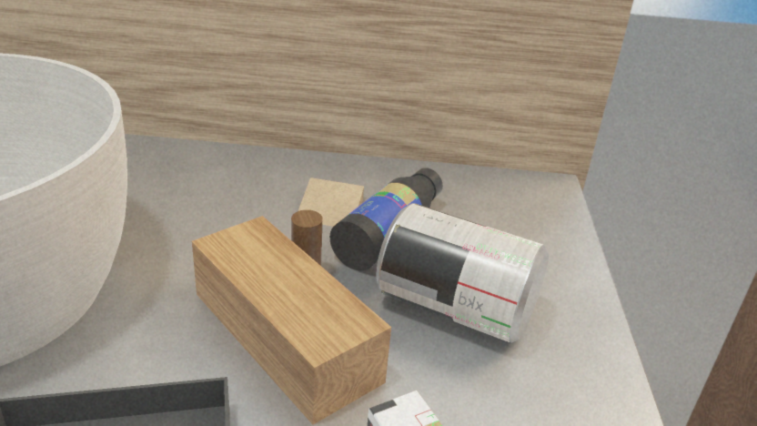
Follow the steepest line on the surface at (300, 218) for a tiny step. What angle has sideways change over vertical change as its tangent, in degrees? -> 90 deg.
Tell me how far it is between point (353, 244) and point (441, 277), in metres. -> 0.098 m.
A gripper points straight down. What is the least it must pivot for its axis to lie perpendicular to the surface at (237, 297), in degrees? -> 90 deg.
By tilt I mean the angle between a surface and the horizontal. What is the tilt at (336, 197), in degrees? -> 15 deg.
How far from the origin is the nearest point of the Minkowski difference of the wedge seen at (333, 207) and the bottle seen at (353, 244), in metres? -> 0.016 m.
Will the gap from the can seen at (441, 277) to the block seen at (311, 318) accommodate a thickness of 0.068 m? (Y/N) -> N.
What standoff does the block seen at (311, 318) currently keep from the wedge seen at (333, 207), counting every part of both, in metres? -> 0.073 m.
